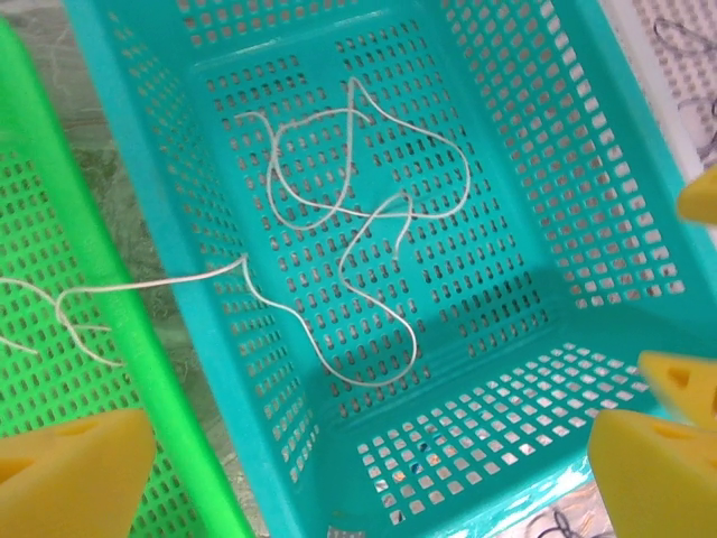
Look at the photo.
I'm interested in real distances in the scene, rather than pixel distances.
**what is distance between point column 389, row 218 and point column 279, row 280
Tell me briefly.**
Just about 0.088 metres.

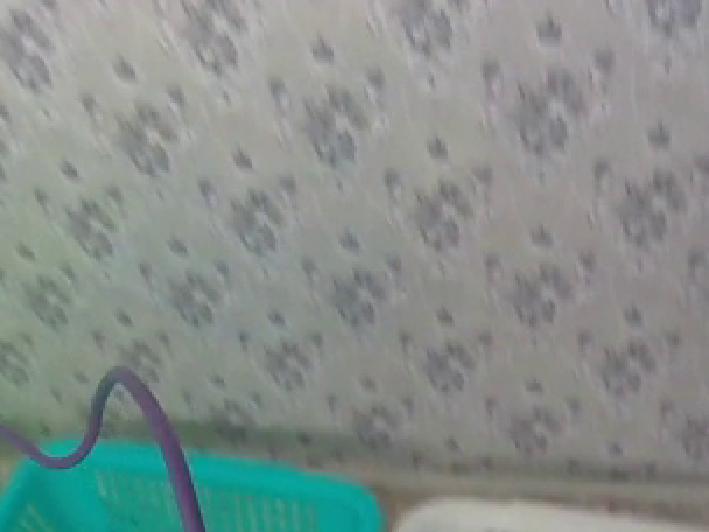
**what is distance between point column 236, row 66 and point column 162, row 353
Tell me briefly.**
Just about 0.247 metres.

